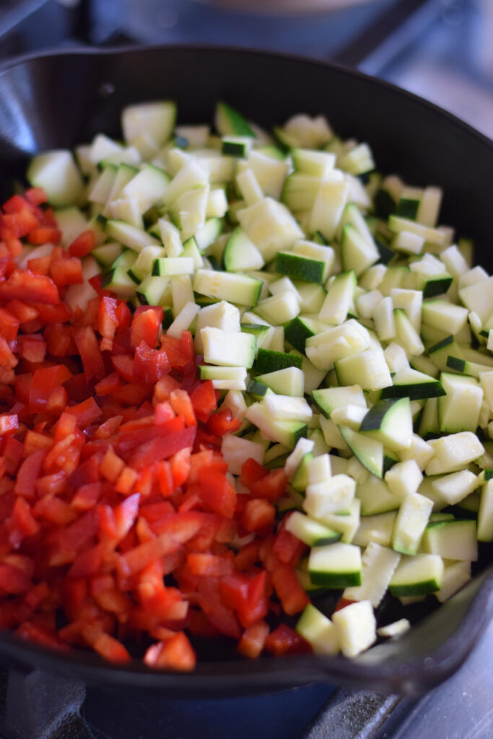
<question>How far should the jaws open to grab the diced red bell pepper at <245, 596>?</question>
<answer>1.1 centimetres</answer>
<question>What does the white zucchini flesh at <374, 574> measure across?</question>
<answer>0.8 centimetres</answer>
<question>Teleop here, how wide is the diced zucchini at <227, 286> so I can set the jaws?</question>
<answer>0.8 centimetres</answer>
